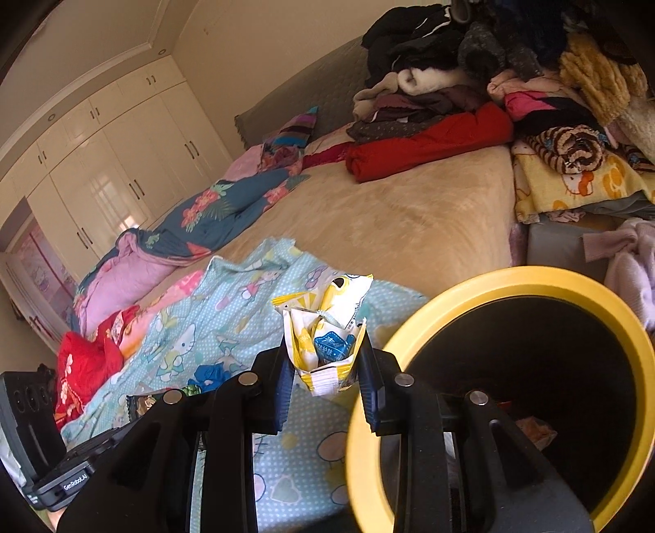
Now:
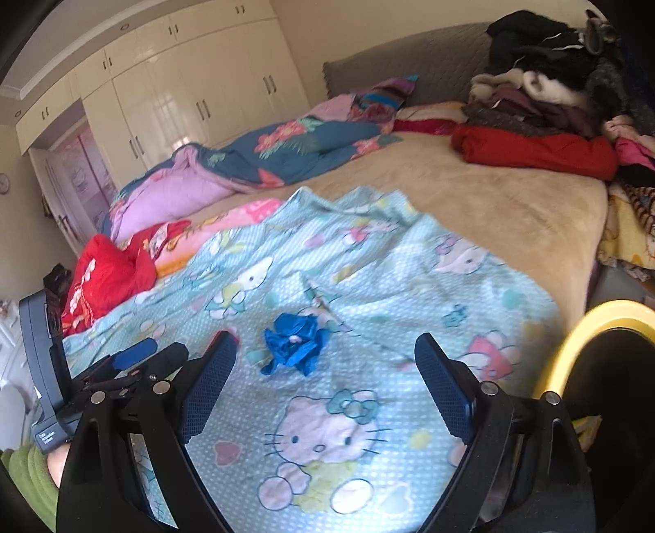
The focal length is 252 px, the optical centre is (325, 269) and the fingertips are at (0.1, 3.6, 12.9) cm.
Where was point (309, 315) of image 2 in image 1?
[220, 362]
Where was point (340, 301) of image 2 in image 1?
[237, 347]
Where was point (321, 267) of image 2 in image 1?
[229, 323]
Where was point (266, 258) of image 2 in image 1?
[190, 326]
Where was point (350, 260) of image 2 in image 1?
[247, 312]
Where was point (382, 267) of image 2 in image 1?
[264, 312]
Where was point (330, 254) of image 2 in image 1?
[234, 311]
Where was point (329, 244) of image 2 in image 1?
[232, 303]
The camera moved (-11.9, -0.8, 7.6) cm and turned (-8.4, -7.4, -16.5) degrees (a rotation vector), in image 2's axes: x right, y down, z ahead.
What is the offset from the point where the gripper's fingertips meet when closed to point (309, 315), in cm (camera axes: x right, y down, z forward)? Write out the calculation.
In image 1: (220, 362)
Lens distortion: too large to triangulate
Estimated depth ≈ 27.2 cm
Right of the camera = (x − centre x) × depth ÷ focal length = (309 − 325) × 27.2 ÷ 252 = -1.7 cm
Down from the camera = (y − centre y) × depth ÷ focal length = (315 − 269) × 27.2 ÷ 252 = 5.0 cm
Offset = (right, down, depth) − fingertips = (-1.7, 5.0, 27.2) − (0.1, 3.6, 12.9) = (-1.8, 1.4, 14.3) cm
Would the fingertips close on that exact spot? no
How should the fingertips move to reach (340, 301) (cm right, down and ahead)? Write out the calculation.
In image 1: (237, 347)
Lens distortion: too large to triangulate
Estimated depth ≈ 28.7 cm
Right of the camera = (x − centre x) × depth ÷ focal length = (340 − 325) × 28.7 ÷ 252 = 1.7 cm
Down from the camera = (y − centre y) × depth ÷ focal length = (301 − 269) × 28.7 ÷ 252 = 3.6 cm
Offset = (right, down, depth) − fingertips = (1.7, 3.6, 28.7) − (0.1, 3.6, 12.9) = (1.6, 0.0, 15.8) cm
Would the fingertips close on that exact spot? no
